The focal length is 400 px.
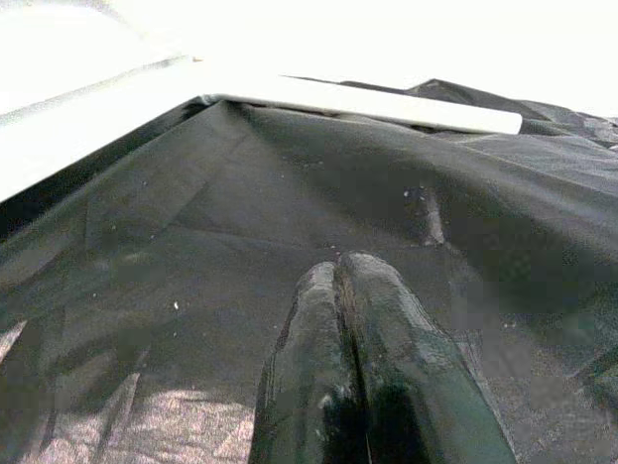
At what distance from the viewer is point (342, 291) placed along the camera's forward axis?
73mm

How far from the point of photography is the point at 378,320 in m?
0.062

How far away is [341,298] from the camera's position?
0.235 feet

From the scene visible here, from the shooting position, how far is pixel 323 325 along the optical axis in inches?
2.61

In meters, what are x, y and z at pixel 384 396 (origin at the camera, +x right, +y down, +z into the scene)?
(0.011, 0.024, 0.059)

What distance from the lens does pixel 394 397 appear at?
2.26 inches

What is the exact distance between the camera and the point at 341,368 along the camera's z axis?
0.062 metres

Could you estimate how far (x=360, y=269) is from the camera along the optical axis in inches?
2.91

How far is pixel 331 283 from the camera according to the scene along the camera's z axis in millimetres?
78

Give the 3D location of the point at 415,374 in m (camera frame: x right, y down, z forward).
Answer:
(0.015, 0.020, 0.055)

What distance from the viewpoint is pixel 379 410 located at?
0.196 ft

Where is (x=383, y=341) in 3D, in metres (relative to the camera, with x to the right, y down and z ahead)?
(0.011, 0.016, 0.059)
